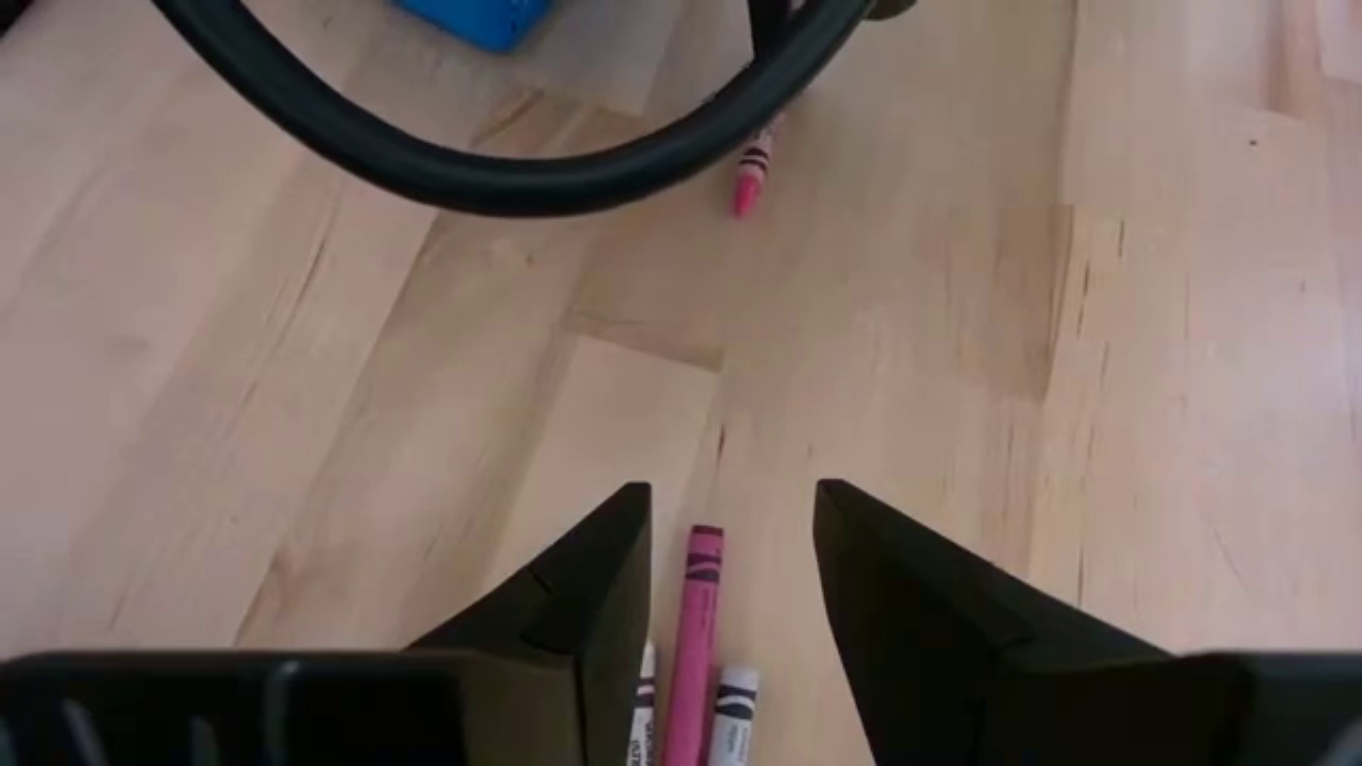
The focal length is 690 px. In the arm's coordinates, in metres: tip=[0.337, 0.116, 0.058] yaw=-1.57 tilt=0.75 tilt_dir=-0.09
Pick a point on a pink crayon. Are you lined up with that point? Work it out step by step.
Pink crayon: at (701, 626)
Where the gripper would land, going straight down: (699, 560)
Error right in the image ≈ 0.000 m
Error up in the image ≈ -0.015 m
Image right, in the arm's axes = (cos(yaw), sin(yaw)) = (cos(-1.57), sin(-1.57)) = (0.001, -1.000)
Image up, in the arm's axes = (-sin(yaw), cos(yaw)) = (1.000, 0.001)
Move = error right × image right + error up × image up = 0.000 × (0.001, -1.000) + (-0.015) × (1.000, 0.001) = (-0.015, 0.000) m
Goal = tip + move = (0.337, 0.116) + (-0.015, 0.000) = (0.322, 0.116) m
Distance to move = √((-0.015)² + 0.000²) = 0.015 m
Lined up (within 0.02 m)? 0.015 < 0.02, so yes
